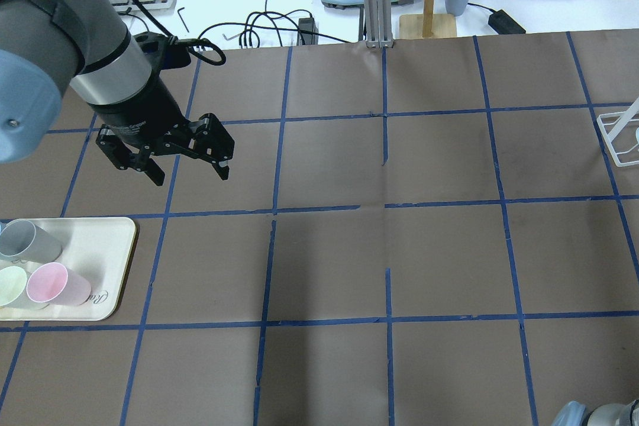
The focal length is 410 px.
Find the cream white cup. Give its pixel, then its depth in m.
(12, 281), 0.805 m
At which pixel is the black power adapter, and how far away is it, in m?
(503, 23), 1.157 m
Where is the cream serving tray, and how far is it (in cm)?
(102, 248), 87.4 cm
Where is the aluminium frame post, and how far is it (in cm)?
(377, 13), 97.2 cm
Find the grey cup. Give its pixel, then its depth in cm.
(21, 239), 84.3 cm
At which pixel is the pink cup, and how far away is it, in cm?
(51, 282), 80.8 cm
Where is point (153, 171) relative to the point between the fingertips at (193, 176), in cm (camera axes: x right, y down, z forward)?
-4.5, -0.5, -1.9
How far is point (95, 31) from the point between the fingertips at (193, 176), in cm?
24.2
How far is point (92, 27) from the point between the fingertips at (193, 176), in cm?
24.8
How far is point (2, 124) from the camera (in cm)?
26.4
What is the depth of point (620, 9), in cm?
117.9
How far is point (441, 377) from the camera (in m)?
0.74
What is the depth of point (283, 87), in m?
1.04
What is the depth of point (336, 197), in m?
0.90
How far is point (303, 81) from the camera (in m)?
1.04
